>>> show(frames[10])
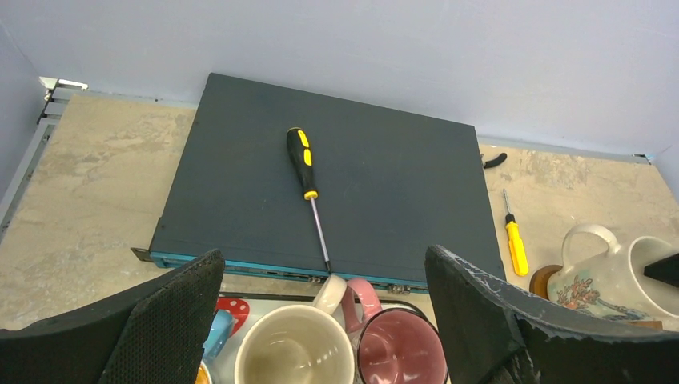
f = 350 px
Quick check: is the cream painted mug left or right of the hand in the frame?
right
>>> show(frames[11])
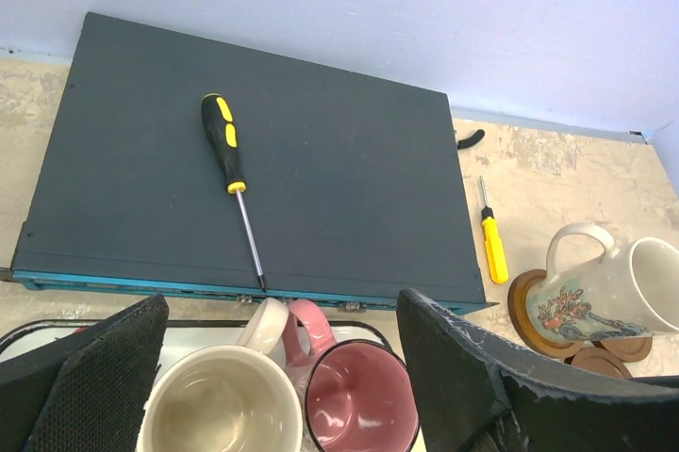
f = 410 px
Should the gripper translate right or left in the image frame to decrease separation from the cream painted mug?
right
